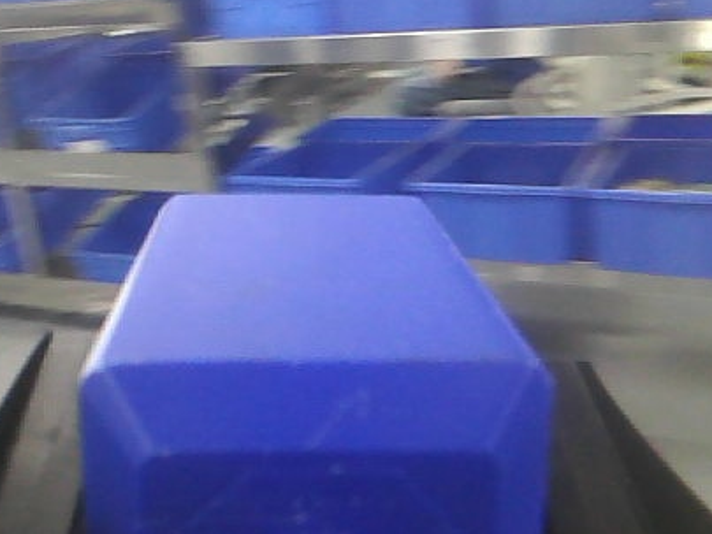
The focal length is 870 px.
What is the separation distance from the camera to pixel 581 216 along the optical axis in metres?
1.75

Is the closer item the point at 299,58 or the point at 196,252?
the point at 196,252

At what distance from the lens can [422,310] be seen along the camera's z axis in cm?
9.1

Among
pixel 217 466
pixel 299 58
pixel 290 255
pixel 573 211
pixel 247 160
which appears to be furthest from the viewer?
pixel 247 160

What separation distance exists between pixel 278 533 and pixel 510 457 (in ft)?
0.07

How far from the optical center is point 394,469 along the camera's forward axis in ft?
0.25

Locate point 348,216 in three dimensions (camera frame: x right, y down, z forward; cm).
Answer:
(-0.1, -0.7, 11.8)

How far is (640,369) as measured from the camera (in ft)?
7.23

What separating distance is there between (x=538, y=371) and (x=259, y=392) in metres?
0.03

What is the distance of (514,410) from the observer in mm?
80

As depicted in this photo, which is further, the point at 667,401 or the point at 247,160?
the point at 247,160

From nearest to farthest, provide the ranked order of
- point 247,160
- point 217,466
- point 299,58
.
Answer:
point 217,466, point 299,58, point 247,160

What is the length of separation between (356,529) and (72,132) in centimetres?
244.9

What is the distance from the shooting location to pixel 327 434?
77 millimetres

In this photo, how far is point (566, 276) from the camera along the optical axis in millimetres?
1801

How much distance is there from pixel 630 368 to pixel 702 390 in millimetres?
175

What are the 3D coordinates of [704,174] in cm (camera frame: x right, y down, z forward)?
(78.9, -21.3, 204.3)

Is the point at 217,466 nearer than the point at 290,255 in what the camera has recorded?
Yes

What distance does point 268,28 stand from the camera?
79.23 inches

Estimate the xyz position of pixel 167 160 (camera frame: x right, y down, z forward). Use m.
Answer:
(-0.499, -0.283, 2.259)

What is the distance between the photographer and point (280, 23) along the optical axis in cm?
199.1

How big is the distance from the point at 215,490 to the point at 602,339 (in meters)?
2.38

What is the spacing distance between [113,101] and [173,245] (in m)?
2.60
